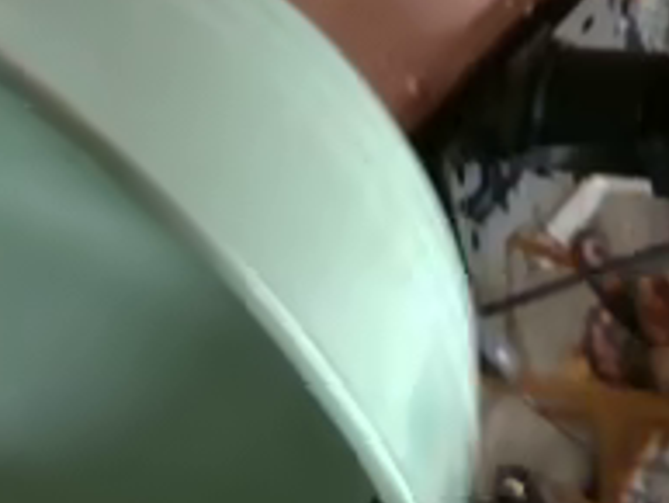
Q1. is the spot at pixel 469,261 further away than 37 inches from cam
1. No 2. Yes
A1. 1. No

Q2. What distance separates the spot at pixel 452,171 from the camera?
1. 34.0 inches 2. 63.0 inches 3. 116.5 inches 4. 18.4 inches
A2. 4. 18.4 inches

Q3. what is distance of the spot at pixel 403,22 to the camera
1. 8.6 inches 2. 18.5 inches 3. 40.1 inches 4. 4.0 inches
A3. 2. 18.5 inches

